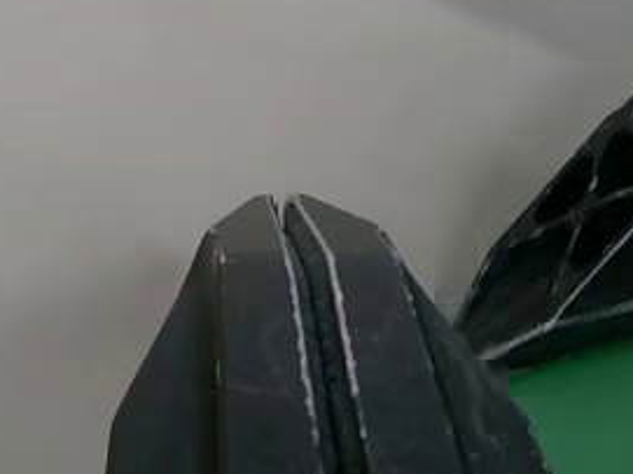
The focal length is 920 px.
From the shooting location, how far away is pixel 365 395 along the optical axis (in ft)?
0.213

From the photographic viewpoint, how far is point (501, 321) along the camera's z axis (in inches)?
4.38

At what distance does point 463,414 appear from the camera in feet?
0.215

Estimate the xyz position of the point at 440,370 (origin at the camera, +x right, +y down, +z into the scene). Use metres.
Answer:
(0.009, 0.009, 0.068)

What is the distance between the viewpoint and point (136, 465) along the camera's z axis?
63 millimetres

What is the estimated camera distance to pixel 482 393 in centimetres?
6.7

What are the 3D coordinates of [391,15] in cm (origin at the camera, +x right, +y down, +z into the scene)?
(1.4, -4.3, 17.7)

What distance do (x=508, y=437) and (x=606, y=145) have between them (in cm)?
6.3

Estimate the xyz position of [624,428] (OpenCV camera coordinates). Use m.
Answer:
(0.032, 0.020, 0.102)

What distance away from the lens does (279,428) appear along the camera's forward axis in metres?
0.063

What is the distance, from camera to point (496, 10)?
0.180m

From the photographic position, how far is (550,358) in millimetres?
108

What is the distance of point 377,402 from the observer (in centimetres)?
6.5
